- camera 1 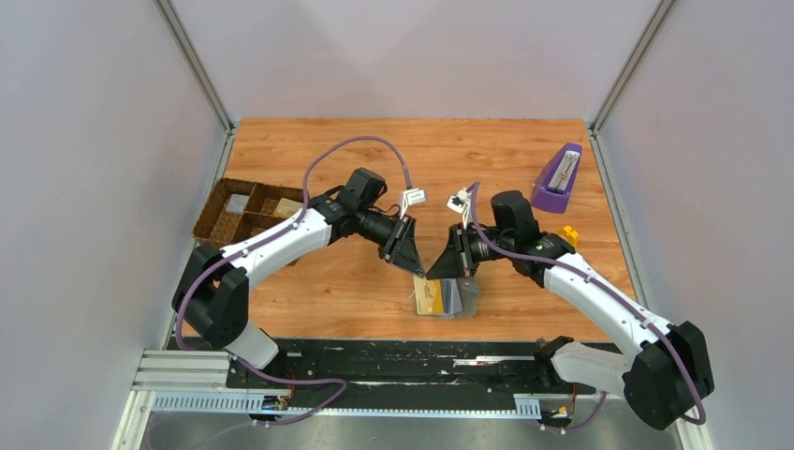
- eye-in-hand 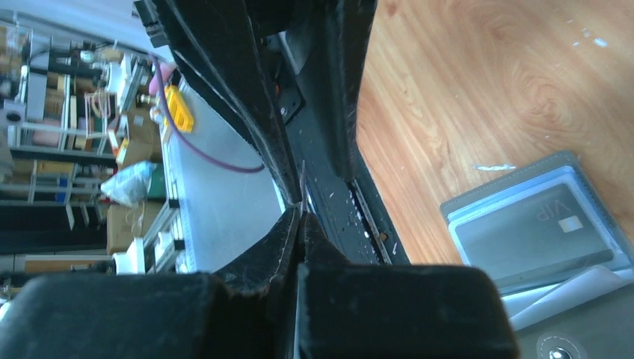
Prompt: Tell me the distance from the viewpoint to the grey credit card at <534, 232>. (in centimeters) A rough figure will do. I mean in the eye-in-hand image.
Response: 22

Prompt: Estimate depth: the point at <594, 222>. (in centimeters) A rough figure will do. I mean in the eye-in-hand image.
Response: 20

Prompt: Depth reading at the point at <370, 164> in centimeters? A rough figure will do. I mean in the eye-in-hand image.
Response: 36

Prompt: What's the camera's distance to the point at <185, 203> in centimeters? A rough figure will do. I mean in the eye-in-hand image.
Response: 78

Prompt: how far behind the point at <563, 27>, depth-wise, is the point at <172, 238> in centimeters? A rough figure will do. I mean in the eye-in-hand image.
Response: 57

